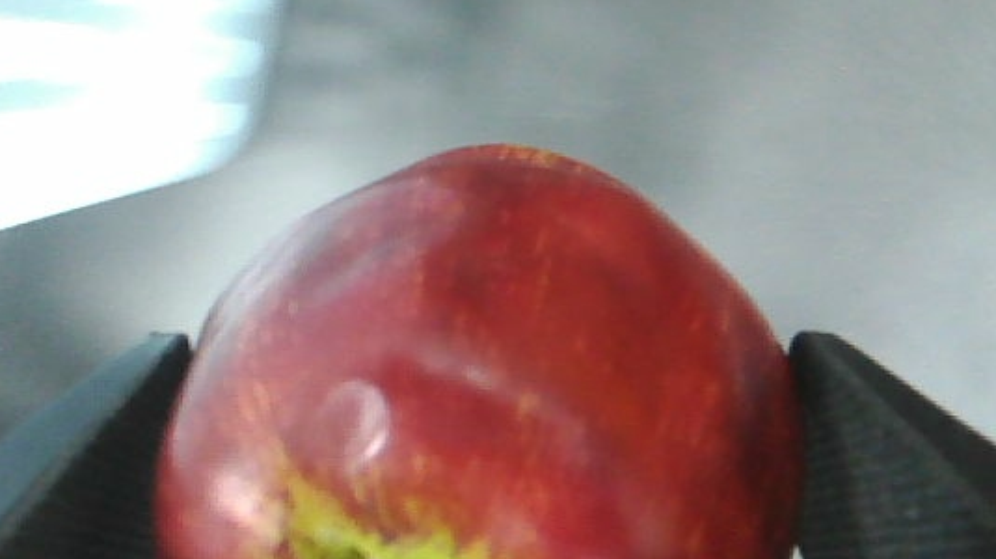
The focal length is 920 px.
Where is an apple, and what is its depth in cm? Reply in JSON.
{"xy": [484, 414], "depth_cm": 8.9}
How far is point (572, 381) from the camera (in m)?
0.092
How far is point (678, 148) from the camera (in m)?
0.250
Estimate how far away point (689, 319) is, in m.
0.104
